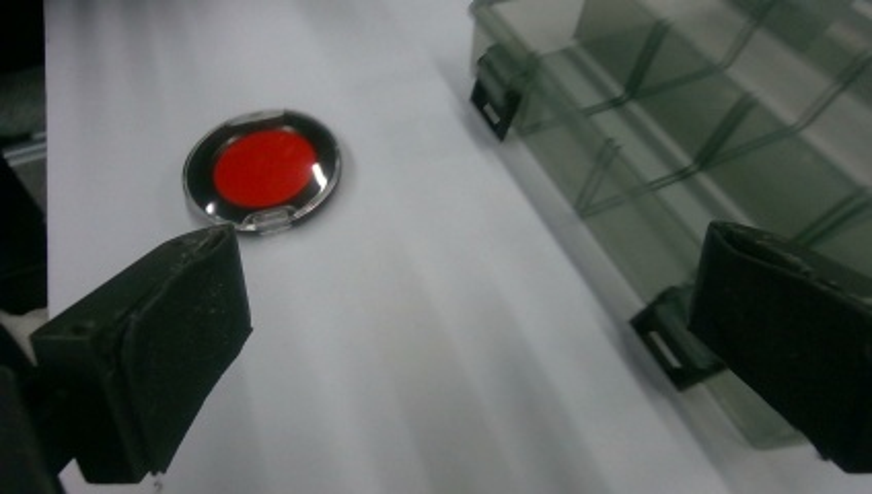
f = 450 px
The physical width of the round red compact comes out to 2.4 inches.
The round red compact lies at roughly 7.0 inches from the camera.
